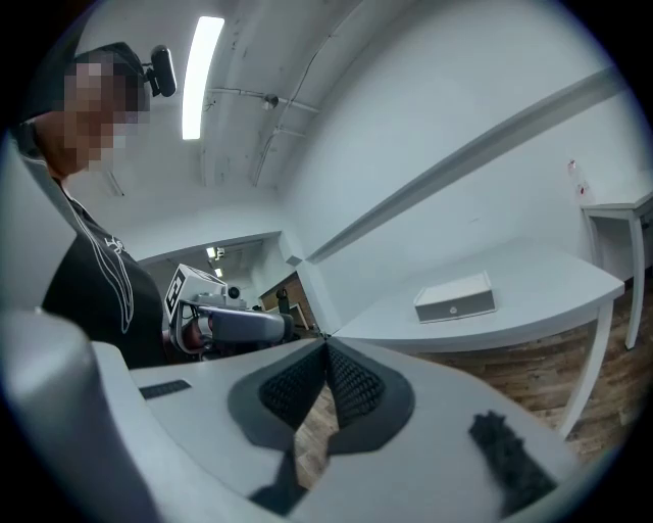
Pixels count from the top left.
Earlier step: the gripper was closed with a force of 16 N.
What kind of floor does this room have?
Brown wood-look flooring
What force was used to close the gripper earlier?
16 N
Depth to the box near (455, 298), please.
Around 0.347 metres
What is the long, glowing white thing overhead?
It is a ceiling light.
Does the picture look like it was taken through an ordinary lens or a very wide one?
It looks like a very wide fisheye lens, with curved lines and dark corners.
